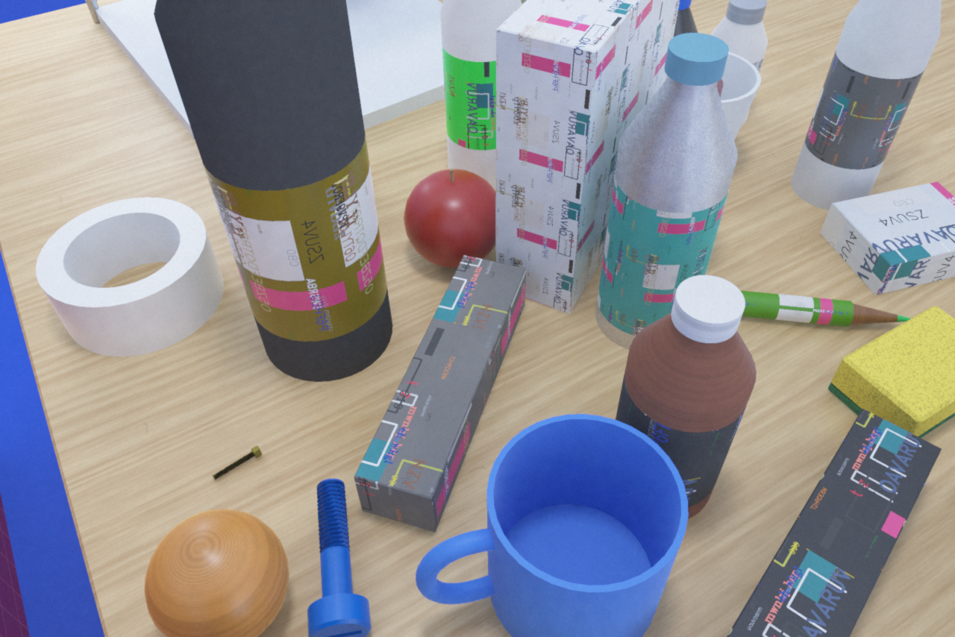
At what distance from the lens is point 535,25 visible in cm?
41.7

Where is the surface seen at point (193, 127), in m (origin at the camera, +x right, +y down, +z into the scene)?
(-0.140, -0.094, 0.383)

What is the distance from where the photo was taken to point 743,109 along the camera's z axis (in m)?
0.58

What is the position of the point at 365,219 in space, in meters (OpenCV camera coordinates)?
(-0.063, -0.056, 0.440)

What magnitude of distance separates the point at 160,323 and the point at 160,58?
37.8 centimetres

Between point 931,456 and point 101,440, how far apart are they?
0.48 meters

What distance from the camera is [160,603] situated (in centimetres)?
35.0

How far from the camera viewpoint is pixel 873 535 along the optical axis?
386mm

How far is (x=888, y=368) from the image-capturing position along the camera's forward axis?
463 mm

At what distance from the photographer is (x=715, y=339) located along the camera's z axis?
34.2 cm

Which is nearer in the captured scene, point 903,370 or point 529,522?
point 529,522

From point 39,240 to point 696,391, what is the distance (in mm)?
515

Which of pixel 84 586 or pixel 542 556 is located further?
pixel 84 586

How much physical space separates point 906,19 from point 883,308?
19.1 centimetres

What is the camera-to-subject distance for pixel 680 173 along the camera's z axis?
0.41 metres

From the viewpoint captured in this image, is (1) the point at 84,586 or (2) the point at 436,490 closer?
(2) the point at 436,490

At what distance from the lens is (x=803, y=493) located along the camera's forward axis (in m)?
0.44
